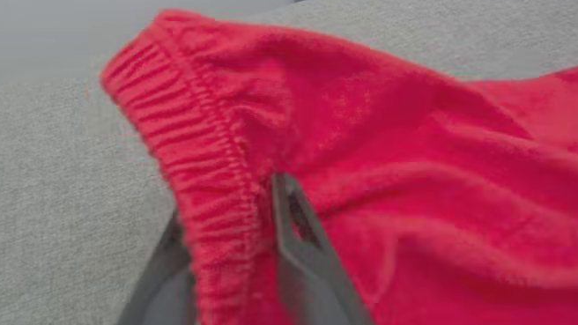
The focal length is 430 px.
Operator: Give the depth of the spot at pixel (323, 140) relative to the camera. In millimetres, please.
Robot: 151 millimetres from the camera.
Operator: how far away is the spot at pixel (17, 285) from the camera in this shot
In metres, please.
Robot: Depth: 0.171 metres.
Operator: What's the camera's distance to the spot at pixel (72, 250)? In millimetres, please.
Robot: 180 millimetres, roughly.
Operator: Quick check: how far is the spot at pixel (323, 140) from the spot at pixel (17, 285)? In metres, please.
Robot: Best guess: 0.140 metres.
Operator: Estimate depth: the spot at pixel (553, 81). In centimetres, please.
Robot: About 20.7 centimetres.
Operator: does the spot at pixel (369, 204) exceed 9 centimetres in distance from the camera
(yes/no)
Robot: Yes
